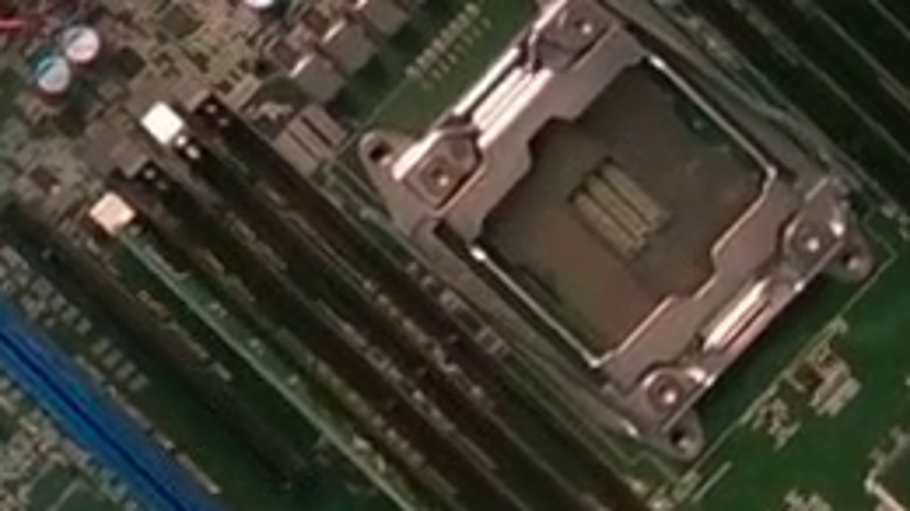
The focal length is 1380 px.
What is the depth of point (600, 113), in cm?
31.2
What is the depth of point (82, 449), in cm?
31.6
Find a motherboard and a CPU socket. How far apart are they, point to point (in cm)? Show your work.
Motherboard: pixel (467, 180), depth ≈ 30.6 cm
CPU socket: pixel (631, 215), depth ≈ 31.2 cm
Difference across the image ≈ 3.9 cm
Depth difference = 31.2 - 30.6 = 0.6 cm
Total distance = sqrt(difference across the image^2 + depth difference^2) = sqrt(3.9^2 + 0.6^2) = 3.9 cm
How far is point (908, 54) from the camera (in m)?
0.310
